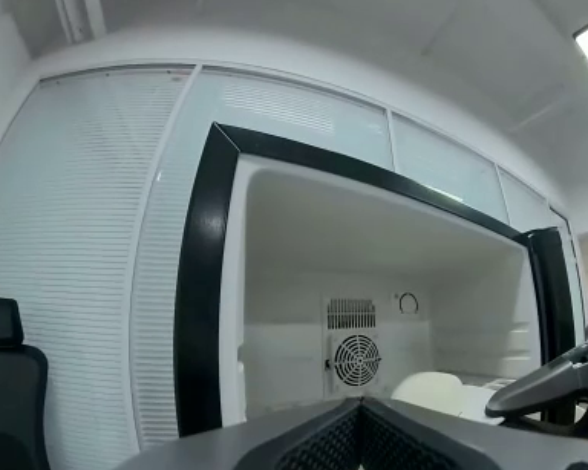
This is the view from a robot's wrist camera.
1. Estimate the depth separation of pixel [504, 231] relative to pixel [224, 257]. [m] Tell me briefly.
The gap is 0.091 m.
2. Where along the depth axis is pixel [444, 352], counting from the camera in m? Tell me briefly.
0.312 m.
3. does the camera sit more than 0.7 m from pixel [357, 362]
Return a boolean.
false
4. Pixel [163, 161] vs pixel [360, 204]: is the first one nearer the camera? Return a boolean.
false
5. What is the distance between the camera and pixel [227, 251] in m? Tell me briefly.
0.120 m or so.
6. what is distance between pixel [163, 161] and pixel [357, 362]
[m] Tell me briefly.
Approximately 0.984 m.
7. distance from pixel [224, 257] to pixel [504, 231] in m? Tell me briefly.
Looks like 0.302 m.
